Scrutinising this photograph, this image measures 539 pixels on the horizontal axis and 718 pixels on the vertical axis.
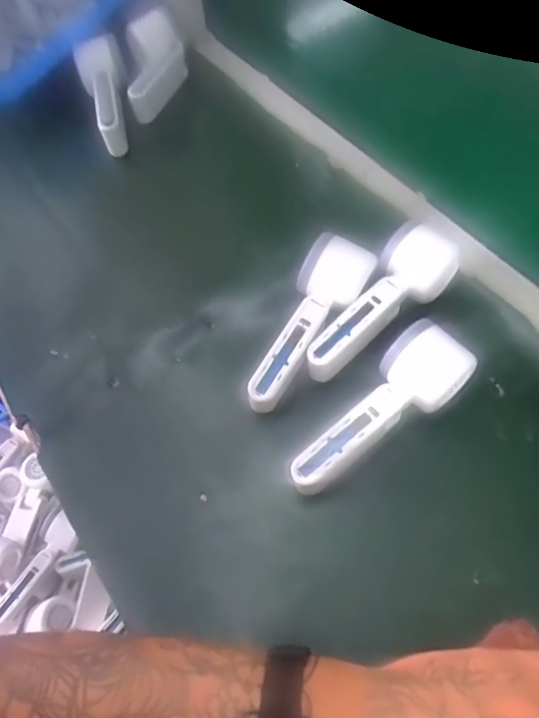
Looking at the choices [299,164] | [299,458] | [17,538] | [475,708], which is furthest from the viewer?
[17,538]

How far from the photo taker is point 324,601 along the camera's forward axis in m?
0.366

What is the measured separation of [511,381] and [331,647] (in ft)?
0.812

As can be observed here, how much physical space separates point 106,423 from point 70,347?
81mm

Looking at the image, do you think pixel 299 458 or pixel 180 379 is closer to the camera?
pixel 299 458

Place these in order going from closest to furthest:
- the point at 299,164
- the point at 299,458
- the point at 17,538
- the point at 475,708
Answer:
the point at 475,708
the point at 299,458
the point at 299,164
the point at 17,538

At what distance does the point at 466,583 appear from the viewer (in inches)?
13.98

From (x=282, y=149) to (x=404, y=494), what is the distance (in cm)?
39.1

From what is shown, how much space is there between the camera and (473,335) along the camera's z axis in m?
0.438

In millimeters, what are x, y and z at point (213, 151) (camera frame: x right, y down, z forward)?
(-74, -275, 678)

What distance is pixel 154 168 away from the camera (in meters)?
0.654

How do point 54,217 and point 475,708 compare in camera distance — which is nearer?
point 475,708

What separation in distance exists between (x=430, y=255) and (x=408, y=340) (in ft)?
0.271

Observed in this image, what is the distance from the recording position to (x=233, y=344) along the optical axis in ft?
1.517

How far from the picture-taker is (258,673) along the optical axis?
0.282 metres

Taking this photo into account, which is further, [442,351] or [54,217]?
[54,217]

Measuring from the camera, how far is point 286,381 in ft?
1.327

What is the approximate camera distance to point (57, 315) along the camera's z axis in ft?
1.529

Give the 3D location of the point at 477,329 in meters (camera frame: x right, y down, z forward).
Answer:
(0.179, -0.026, 0.439)

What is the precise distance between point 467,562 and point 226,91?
0.570 metres

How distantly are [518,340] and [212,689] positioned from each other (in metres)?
0.343

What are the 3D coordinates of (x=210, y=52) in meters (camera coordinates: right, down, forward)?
(-0.070, -0.367, 0.611)

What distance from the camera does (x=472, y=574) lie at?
1.169 feet
